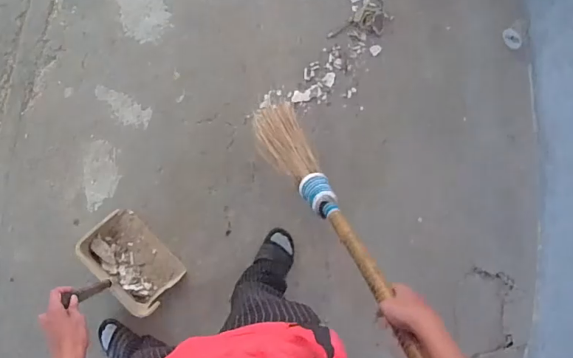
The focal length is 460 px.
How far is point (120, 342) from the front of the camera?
1193mm

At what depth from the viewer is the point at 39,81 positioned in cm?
129.5

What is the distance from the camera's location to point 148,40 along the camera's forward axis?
1.37 meters

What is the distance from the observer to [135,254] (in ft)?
4.15

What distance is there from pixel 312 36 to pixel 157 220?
2.570 ft

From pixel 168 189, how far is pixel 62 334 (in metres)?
0.80

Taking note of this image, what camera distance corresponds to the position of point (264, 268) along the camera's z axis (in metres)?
1.30

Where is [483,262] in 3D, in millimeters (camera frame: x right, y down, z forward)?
(733, 302, 1544)

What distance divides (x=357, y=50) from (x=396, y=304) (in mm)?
1109

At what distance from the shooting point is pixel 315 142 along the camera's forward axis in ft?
4.82

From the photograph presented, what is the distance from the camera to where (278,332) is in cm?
52.3

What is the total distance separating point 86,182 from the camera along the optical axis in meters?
1.29

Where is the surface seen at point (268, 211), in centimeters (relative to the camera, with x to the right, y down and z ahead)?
(-5.5, 10.1, 140.1)

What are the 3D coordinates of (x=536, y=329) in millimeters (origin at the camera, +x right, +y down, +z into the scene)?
(958, 553, 1459)

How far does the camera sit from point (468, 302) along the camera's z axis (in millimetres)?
1528
